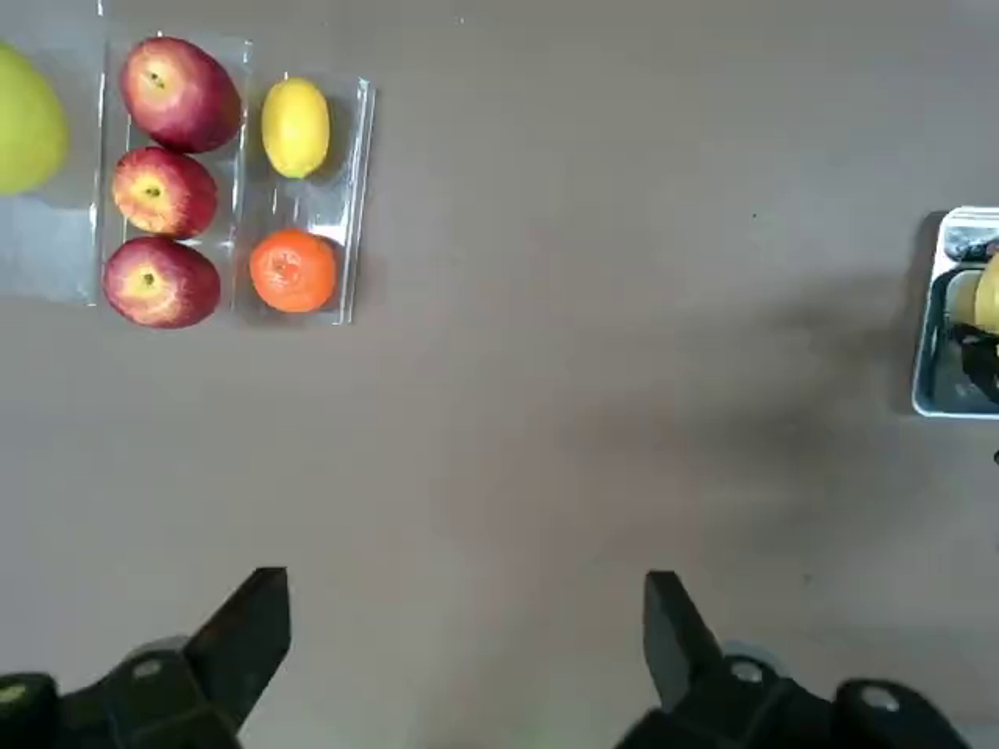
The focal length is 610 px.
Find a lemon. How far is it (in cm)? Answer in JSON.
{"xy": [297, 110], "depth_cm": 50.2}
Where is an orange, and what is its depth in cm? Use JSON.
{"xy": [292, 266], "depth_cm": 52.6}
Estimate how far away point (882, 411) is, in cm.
62.6
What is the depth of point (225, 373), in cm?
63.5
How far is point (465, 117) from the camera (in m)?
0.58
